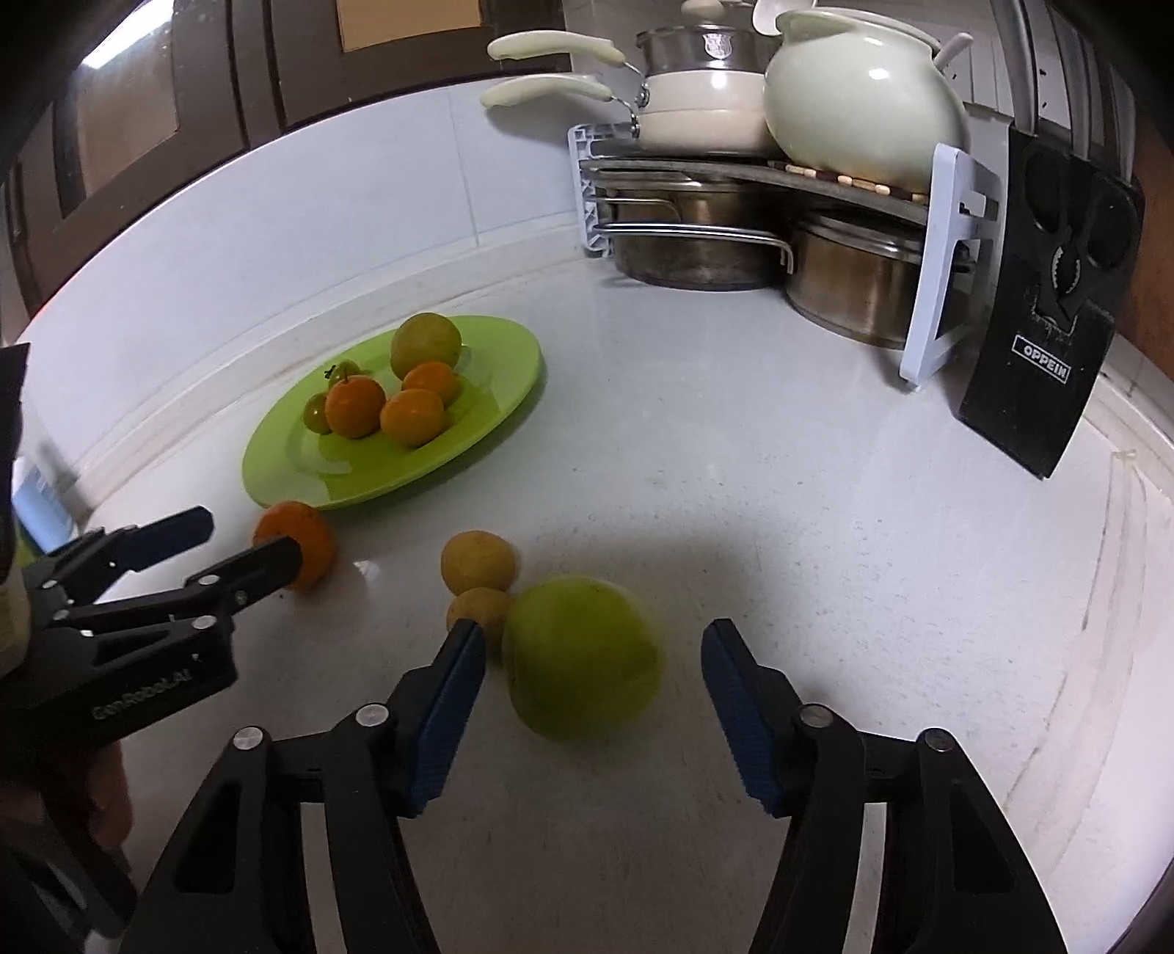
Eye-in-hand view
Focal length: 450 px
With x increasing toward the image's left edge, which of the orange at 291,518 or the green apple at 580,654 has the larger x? the orange
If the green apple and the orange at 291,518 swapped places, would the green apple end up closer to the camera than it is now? no
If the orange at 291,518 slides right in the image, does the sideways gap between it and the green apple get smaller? yes
